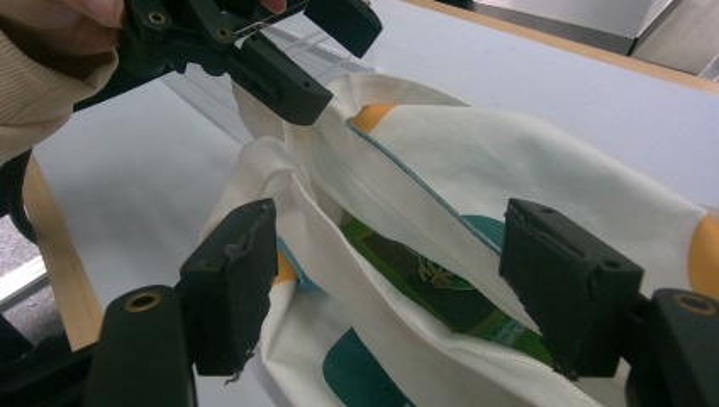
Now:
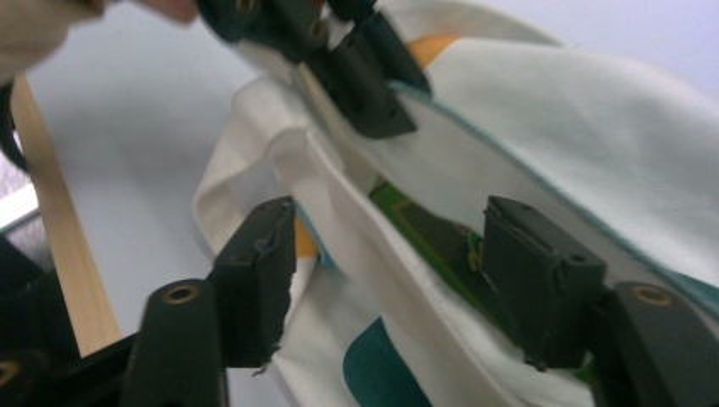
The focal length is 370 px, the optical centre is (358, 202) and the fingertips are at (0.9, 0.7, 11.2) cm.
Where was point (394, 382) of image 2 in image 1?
[369, 381]
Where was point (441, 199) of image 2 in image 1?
[392, 225]
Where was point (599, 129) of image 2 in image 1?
[503, 163]
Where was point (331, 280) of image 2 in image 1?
[310, 301]
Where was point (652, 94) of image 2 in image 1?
[534, 134]
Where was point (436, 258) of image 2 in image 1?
[393, 274]
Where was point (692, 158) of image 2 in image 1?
[572, 179]
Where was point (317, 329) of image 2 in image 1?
[301, 341]
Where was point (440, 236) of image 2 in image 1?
[395, 257]
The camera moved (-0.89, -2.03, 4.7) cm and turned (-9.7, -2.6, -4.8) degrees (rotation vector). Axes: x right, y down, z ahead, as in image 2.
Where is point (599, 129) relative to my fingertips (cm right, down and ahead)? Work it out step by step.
Match in image 1: (503, 163)
Lens distortion: small
With the camera's turn undone = (503, 163) rotated by (9.7, 2.6, 4.8) degrees = (533, 110)
Parallax in x = 533 - 599 = -66 px
Pixels from centre = 533 - 358 = 175 px
Depth = (focal length * move right - pixels from centre * move ahead) / parallax = (370 * (-0.89) - 175 * 4.7) / (-66) = (-329.3 - 822.5) / (-66) = -1151.8 / (-66) = 17.5 cm
Right of the camera = (x - centre x) * depth / focal length = (599 - 358) * 17.5 / 370 = 11.4 cm
Down from the camera = (y - centre y) * depth / focal length = (129 - 202) * 17.5 / 370 = -3.5 cm
From the fingertips = (right, down, depth) - fingertips = (11.4, -3.5, 17.5) - (0.9, 0.7, 11.2) = (10.5, -4.2, 6.3) cm
If I closed now, would that point be between the fingertips? no
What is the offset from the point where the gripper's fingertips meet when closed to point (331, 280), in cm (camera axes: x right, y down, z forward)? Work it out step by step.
Match in image 1: (310, 301)
Lens distortion: small
With the camera's turn undone = (310, 301) rotated by (9.7, 2.6, 4.8) degrees = (323, 232)
Parallax in y = 232 - 280 = -48 px
Pixels from centre = 232 - 202 = 30 px
Depth = (focal length * move down - pixels from centre * move ahead) / parallax = (370 * (-2.03) - 30 * 4.7) / (-48) = (-751.1 - 141) / (-48) = -892.1 / (-48) = 18.6 cm
Right of the camera = (x - centre x) * depth / focal length = (331 - 358) * 18.6 / 370 = -1.4 cm
Down from the camera = (y - centre y) * depth / focal length = (280 - 202) * 18.6 / 370 = 3.9 cm
From the fingertips = (right, down, depth) - fingertips = (-1.4, 3.9, 18.6) - (0.9, 0.7, 11.2) = (-2.3, 3.2, 7.4) cm
If I closed now, would that point be between the fingertips? no
